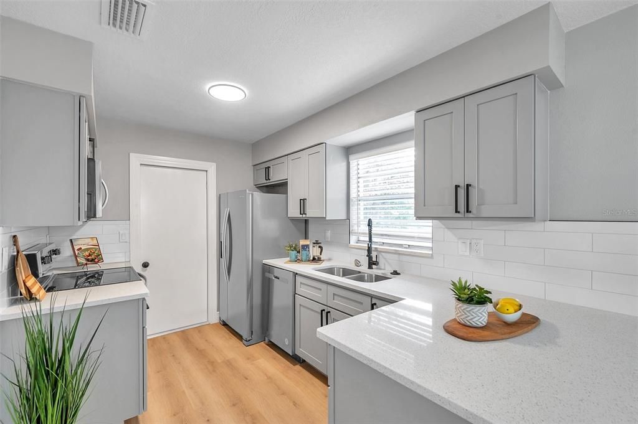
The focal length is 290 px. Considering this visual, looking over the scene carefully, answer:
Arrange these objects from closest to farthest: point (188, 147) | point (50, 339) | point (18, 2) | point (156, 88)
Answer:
point (50, 339), point (18, 2), point (156, 88), point (188, 147)

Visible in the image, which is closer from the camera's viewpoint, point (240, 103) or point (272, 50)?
point (272, 50)

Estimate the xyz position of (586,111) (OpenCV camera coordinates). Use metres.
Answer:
(1.46, -0.55, 1.58)

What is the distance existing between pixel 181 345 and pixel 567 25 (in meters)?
4.08

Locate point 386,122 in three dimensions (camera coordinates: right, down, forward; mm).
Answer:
(529, -702, 2271)

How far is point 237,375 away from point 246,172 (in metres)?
2.57

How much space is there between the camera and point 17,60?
153 cm

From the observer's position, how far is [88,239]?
289 centimetres

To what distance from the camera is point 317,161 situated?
3016 mm

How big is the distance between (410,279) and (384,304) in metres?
0.45

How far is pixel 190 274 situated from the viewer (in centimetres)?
363

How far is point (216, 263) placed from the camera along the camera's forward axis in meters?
3.80

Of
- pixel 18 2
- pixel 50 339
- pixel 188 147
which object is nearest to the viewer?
pixel 50 339

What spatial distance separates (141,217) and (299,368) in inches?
94.1

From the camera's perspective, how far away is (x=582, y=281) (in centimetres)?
159

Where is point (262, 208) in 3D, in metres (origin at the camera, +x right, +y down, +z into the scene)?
(-0.63, -0.03, 3.23)

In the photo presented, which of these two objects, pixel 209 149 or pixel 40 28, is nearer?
pixel 40 28

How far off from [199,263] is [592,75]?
3938 mm

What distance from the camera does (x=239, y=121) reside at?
124 inches

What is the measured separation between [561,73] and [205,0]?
6.33 feet

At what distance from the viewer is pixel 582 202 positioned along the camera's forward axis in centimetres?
159

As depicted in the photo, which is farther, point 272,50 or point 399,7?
point 272,50

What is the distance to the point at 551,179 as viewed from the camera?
5.53ft
